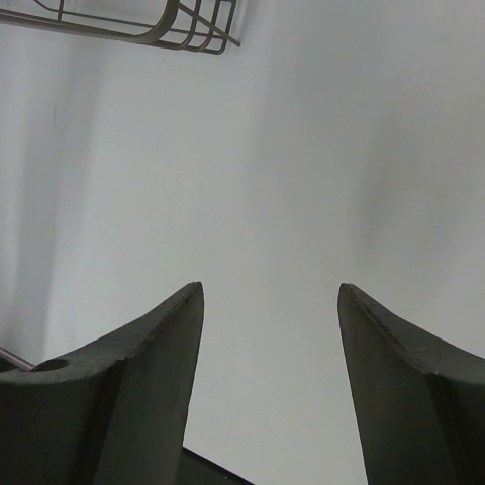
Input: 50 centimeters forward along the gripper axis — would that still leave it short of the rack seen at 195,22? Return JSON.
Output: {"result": false}
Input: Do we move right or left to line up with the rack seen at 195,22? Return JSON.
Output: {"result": "left"}
